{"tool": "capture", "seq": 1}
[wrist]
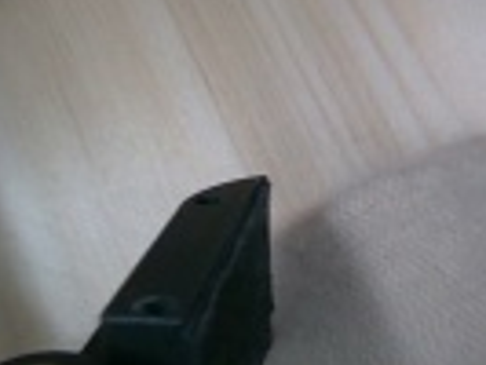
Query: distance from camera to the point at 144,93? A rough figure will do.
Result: 16 centimeters
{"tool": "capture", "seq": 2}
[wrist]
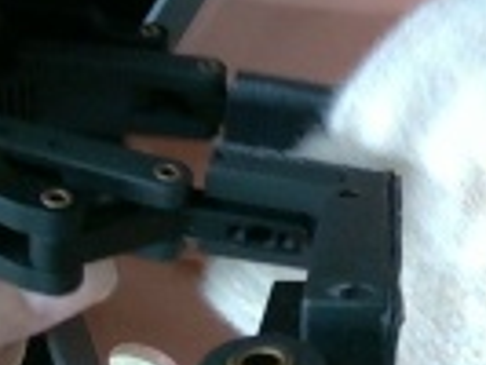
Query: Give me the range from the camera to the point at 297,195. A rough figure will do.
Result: 17 centimeters
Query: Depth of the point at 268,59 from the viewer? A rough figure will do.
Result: 27 centimeters
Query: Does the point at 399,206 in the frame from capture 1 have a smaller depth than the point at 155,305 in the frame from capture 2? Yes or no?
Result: yes
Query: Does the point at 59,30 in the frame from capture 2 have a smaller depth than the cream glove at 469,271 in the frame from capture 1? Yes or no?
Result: no
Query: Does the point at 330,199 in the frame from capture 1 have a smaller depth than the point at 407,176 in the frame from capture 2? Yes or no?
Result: yes
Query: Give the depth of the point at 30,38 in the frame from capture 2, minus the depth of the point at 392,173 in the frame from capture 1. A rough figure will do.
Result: 6 centimeters
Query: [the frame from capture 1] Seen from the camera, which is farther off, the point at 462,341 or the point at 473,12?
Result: the point at 473,12
